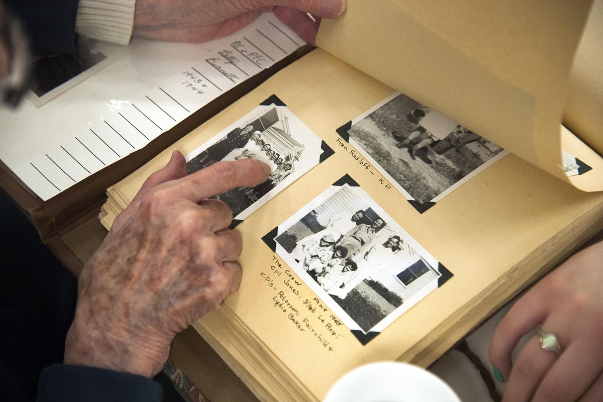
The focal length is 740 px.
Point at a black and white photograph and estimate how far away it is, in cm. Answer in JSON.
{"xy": [356, 259], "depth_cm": 54.4}
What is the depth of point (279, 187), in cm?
57.3
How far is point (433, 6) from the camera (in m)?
0.53
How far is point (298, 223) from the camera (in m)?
0.56
